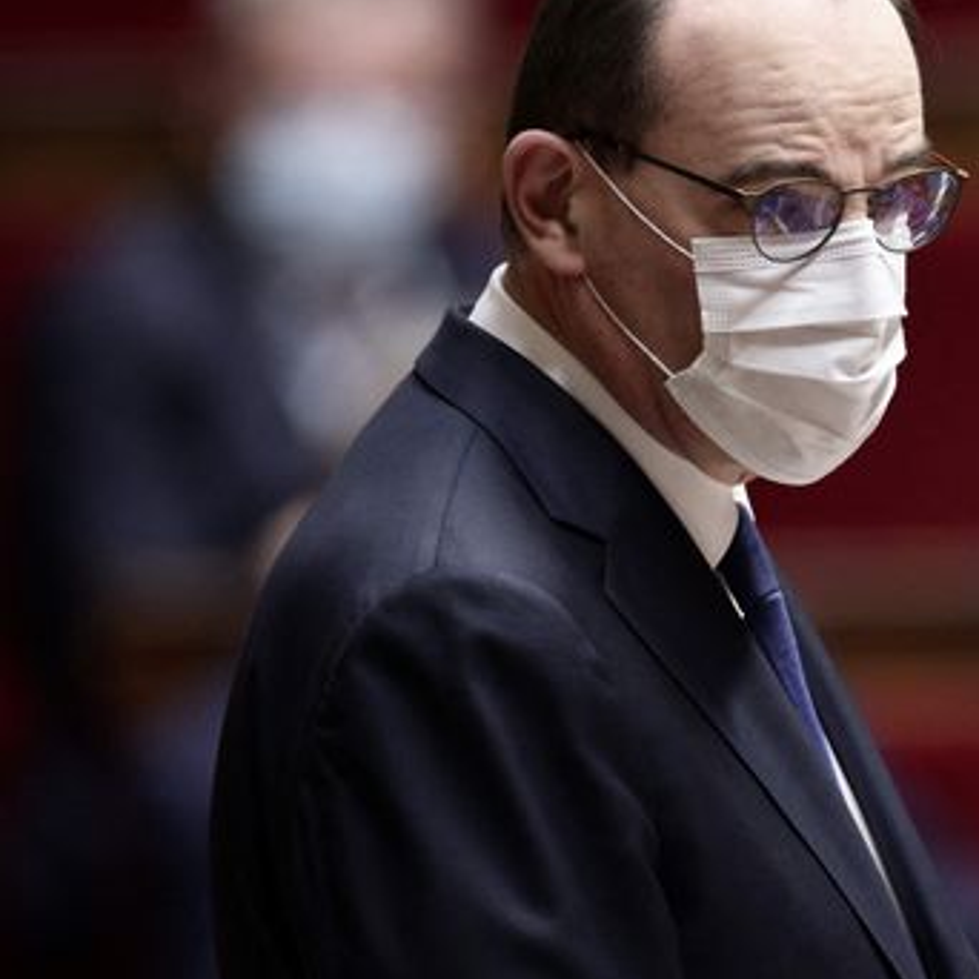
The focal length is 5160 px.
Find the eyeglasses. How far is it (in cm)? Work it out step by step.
Position in the image: (822, 204)
Endpoints: (573, 135), (951, 213)
Size in pixels = sqrt((951 - 573)^2 + (213 - 135)^2) = 386 px
Actual size: about 15.9 cm
Depth = focal length * actual size / size in pixels = 5160 * 15.9 / 386 = 212.5 cm
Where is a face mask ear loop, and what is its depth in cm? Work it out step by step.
Position in the image: (631, 204)
Endpoints: (576, 144), (688, 259)
Size in pixels = sqrt((688 - 576)^2 + (259 - 144)^2) = 161 px
Actual size: about 6.6 cm
Depth = focal length * actual size / size in pixels = 5160 * 6.6 / 161 = 211.5 cm
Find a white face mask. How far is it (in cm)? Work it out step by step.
Position in the image: (788, 347)
Endpoints: (599, 170), (843, 462)
Size in pixels = sqrt((843 - 599)^2 + (462 - 170)^2) = 381 px
Actual size: about 15.8 cm
Depth = focal length * actual size / size in pixels = 5160 * 15.8 / 381 = 214.0 cm
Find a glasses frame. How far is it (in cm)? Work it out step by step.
Position in the image: (788, 181)
Endpoints: (571, 135), (954, 210)
Size in pixels = sqrt((954 - 571)^2 + (210 - 135)^2) = 390 px
Actual size: about 15.9 cm
Depth = focal length * actual size / size in pixels = 5160 * 15.9 / 390 = 210.4 cm
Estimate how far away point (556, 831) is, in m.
1.97
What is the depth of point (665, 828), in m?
2.02
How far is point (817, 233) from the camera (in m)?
2.13
